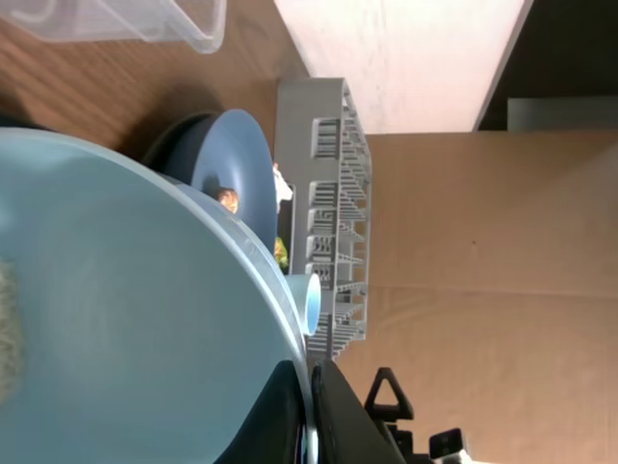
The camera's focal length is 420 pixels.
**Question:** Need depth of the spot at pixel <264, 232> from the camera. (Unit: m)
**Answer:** I'd estimate 0.477m.

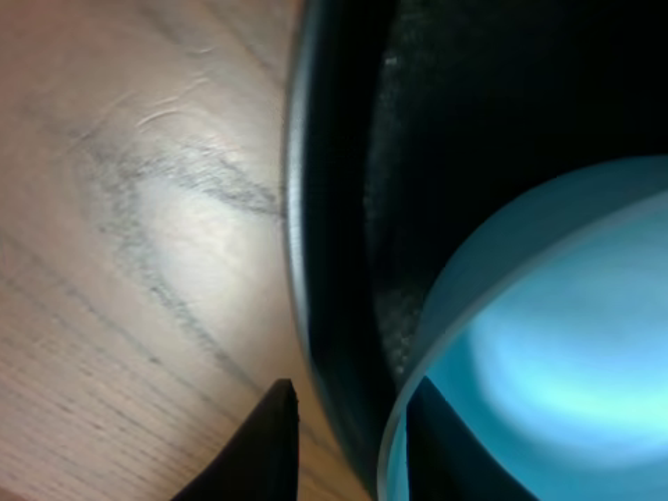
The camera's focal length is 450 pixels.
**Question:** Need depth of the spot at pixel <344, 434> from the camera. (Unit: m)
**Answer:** I'd estimate 0.144m.

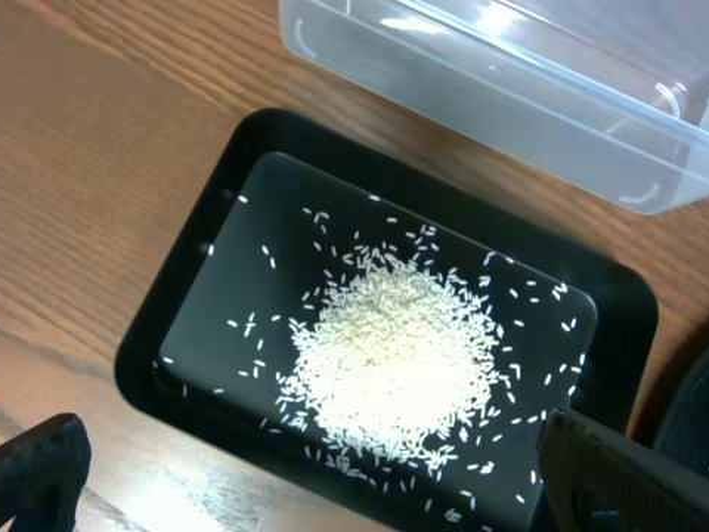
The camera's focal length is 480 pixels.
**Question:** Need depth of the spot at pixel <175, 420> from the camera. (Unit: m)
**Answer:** I'd estimate 0.265m.

